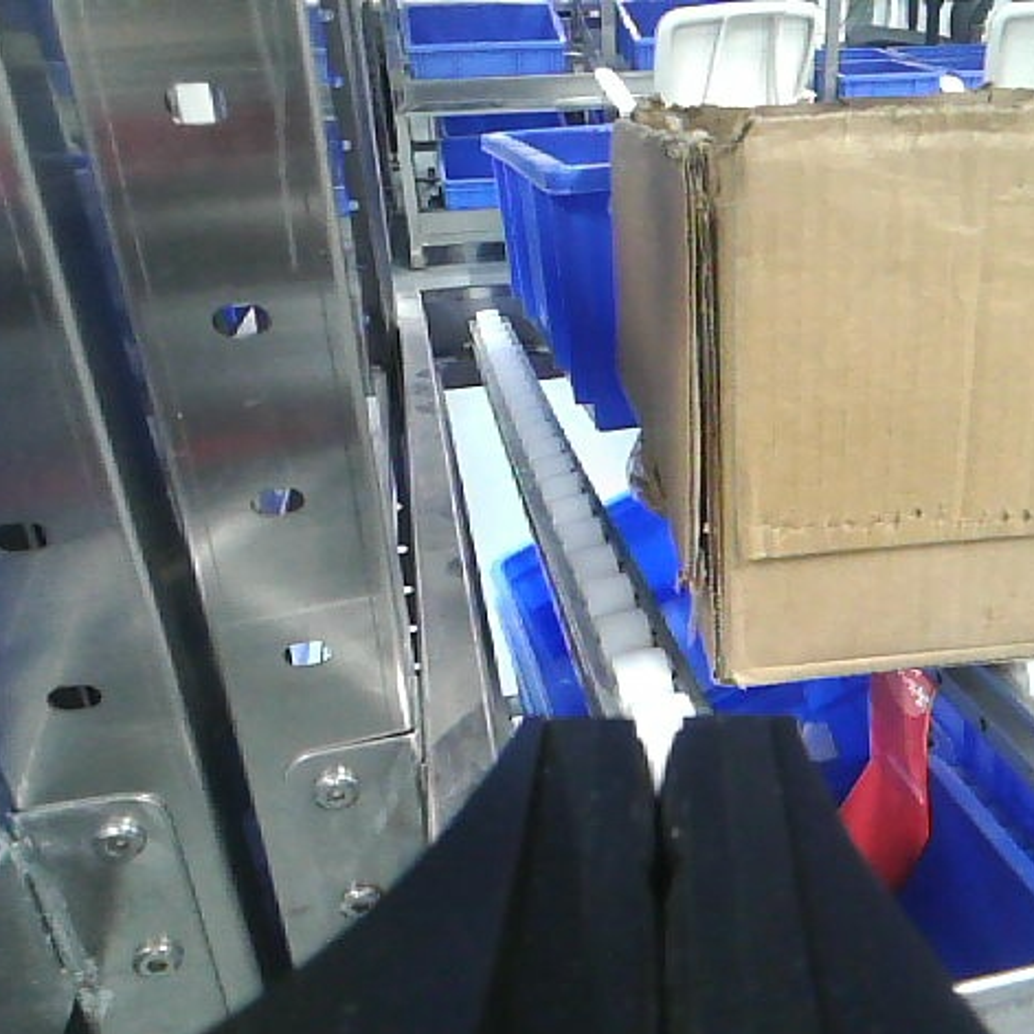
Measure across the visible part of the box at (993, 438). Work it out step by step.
Real size ≈ 19.3 cm
Edges: (986, 95), (999, 657)
Apparent size = √((999 - 986)² + (657 - 95)²) = 562 px
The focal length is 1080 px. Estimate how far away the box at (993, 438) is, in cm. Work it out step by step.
Depth = focal length × real size / apparent size = 1080 × 19.3 / 562 = 37.1 cm
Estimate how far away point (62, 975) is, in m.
0.320
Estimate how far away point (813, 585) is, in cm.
37.5
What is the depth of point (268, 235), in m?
0.248
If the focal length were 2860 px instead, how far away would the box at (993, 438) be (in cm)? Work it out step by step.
Depth = focal length × real size / apparent size = 2860 × 19.3 / 562 = 98.2 cm
